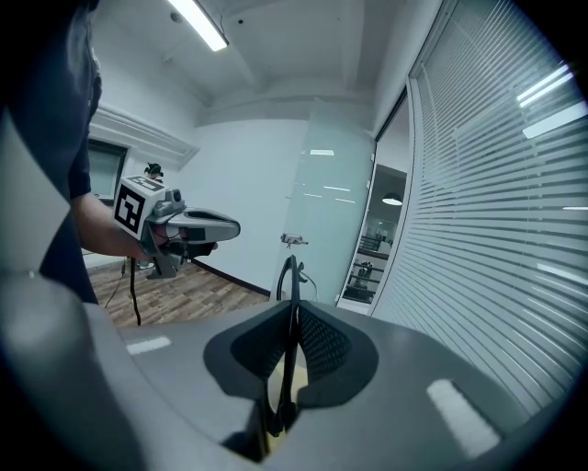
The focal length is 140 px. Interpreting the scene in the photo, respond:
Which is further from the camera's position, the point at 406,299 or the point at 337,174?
the point at 337,174

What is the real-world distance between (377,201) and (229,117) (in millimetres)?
2759

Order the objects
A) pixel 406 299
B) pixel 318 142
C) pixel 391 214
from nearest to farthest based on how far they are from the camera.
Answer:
pixel 406 299, pixel 318 142, pixel 391 214

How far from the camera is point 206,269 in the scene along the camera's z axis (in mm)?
2055

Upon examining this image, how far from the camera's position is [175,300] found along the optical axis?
1186 millimetres

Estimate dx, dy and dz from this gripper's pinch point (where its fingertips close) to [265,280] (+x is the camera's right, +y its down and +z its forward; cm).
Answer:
(-42.5, 60.2, 173.4)

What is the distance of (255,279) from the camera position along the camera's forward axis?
186.8cm

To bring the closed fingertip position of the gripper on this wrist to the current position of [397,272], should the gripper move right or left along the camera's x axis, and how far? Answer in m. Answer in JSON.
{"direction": "right", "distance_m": 0.485}

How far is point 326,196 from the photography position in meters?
1.190

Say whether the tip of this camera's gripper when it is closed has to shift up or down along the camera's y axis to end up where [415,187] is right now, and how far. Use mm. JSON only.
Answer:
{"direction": "up", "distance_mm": 273}

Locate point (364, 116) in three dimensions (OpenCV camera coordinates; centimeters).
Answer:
(87.6, -149.9, 135.7)

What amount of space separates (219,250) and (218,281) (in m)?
0.463

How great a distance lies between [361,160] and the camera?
50.76 inches

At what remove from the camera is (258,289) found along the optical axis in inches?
73.05

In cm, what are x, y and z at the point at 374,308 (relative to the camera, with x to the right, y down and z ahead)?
(42.7, 41.4, 64.2)

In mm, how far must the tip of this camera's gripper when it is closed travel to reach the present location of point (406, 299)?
603

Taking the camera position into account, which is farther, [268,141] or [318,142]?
[268,141]

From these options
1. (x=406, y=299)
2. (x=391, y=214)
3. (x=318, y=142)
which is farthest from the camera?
(x=391, y=214)

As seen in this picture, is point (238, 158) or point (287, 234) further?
point (238, 158)

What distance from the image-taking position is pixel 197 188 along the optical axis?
197.2 centimetres

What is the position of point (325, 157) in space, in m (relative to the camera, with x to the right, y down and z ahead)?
(0.258, -0.658, 1.109)

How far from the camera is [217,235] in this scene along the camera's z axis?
19.6 centimetres

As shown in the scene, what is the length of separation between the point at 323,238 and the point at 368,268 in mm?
960

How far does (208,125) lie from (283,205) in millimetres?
2155

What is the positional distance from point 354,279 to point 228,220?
1.994 meters

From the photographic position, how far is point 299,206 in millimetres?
1099

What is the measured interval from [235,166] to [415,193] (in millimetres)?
2054
